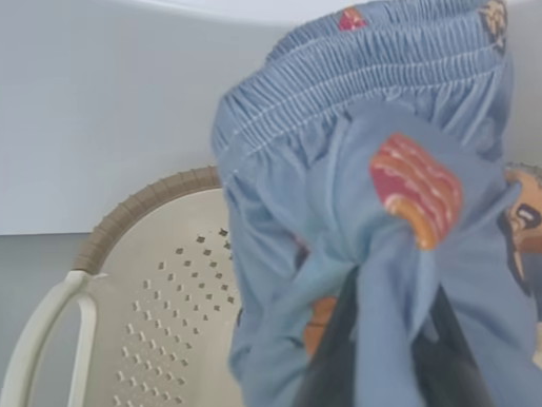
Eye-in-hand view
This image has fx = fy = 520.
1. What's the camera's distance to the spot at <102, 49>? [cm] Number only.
24.0
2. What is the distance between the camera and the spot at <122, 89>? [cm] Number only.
26.3
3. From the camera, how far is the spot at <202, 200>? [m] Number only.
0.296
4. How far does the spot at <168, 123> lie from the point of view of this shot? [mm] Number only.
286
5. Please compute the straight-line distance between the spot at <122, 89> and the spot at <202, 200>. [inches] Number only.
2.7
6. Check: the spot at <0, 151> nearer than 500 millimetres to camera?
Yes
